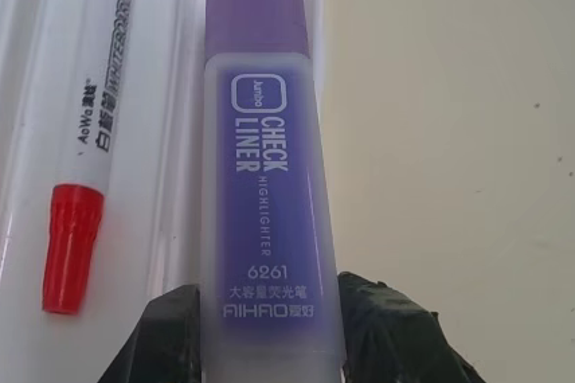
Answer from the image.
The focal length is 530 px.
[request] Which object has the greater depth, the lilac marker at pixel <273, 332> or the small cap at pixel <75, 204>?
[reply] the small cap
